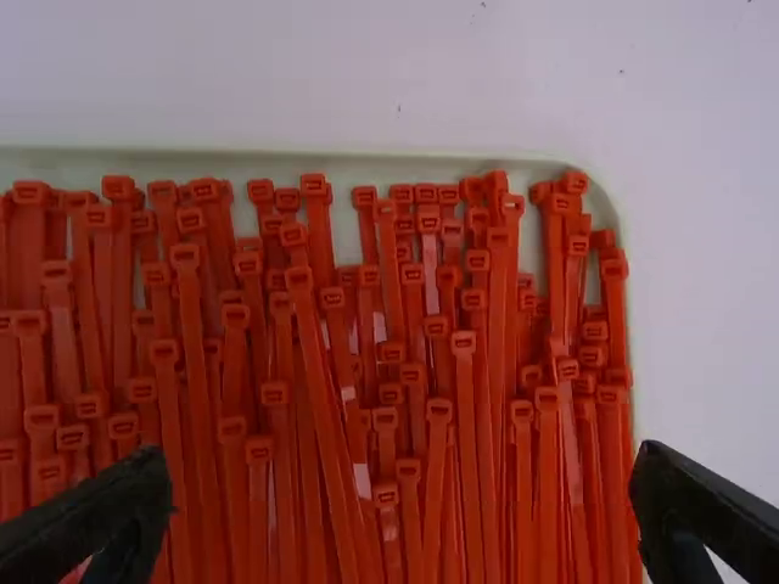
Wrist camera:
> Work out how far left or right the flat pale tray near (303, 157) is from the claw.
0.037 m to the left.
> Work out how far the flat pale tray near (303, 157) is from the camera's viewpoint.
About 0.179 m.
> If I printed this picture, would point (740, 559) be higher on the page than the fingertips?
No.
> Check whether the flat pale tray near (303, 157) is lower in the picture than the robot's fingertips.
No.
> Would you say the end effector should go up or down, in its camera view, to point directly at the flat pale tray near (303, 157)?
Up, in the camera frame.
